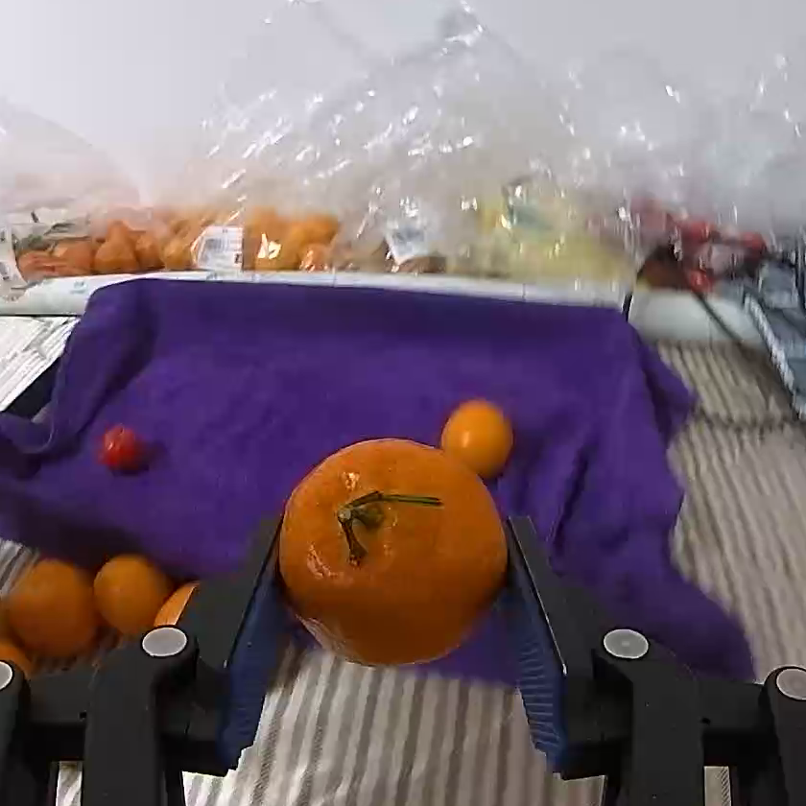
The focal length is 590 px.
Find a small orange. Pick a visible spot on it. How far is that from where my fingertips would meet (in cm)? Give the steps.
Where the fingertips would meet: pixel (401, 543), depth ~ 12.9 cm
Small orange: pixel (478, 438), depth ~ 25.6 cm
Forward = object depth - fingertip depth = 25.6 - 12.9 = 12.7 cm
Right of the fingertips ~ 3.4 cm
Down from the fingertips ~ -1.1 cm
Distance = sqrt(forward**2 + right**2 + down**2) = sqrt(12.7**2 + 3.4**2 + (-1.1)**2) = 13.2 cm
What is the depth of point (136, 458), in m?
0.281
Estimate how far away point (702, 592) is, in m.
0.198
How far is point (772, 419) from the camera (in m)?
0.290
